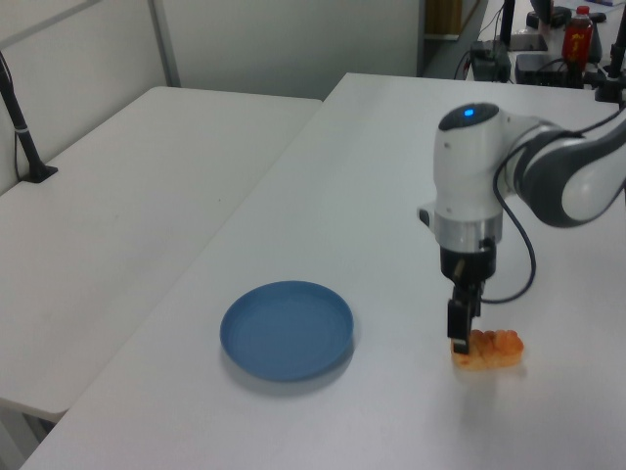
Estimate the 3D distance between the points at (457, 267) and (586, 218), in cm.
18.3
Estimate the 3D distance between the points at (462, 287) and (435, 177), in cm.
16.0
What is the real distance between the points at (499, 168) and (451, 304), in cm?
19.2
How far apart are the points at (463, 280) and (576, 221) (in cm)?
17.9
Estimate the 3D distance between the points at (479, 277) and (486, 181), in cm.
14.4
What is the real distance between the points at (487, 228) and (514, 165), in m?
0.086
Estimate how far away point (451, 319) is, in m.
0.803
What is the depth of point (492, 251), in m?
0.794
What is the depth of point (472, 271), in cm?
79.3
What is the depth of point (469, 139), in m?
0.700
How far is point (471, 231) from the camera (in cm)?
75.6
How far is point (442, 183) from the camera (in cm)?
74.5
